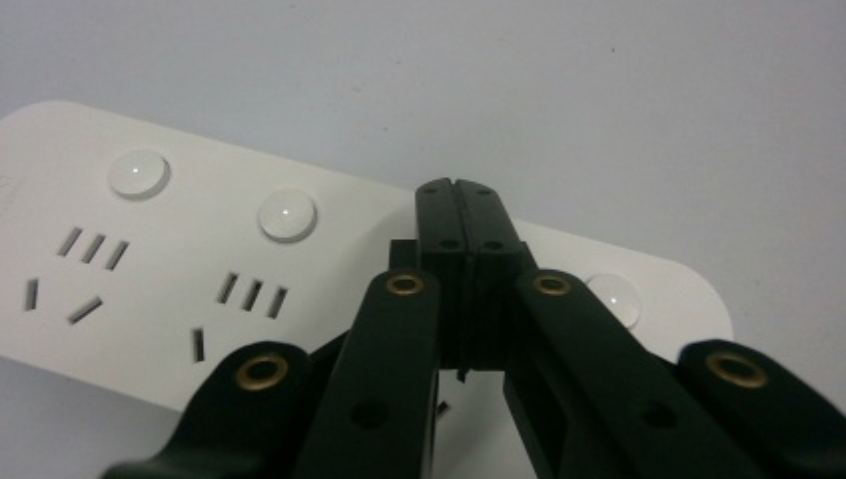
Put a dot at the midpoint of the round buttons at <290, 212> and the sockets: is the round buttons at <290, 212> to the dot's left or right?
right

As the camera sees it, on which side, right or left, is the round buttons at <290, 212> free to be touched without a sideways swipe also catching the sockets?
right

